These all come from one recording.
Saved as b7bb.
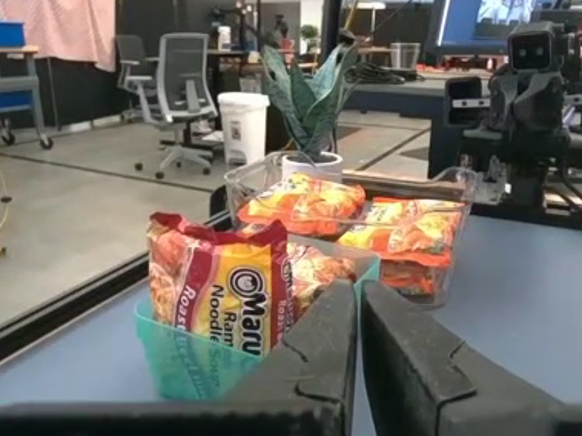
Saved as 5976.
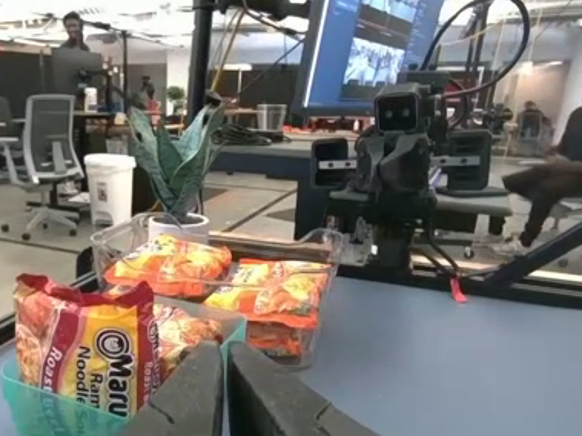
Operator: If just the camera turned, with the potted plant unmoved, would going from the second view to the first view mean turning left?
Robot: yes
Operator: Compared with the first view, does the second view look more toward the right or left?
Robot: right
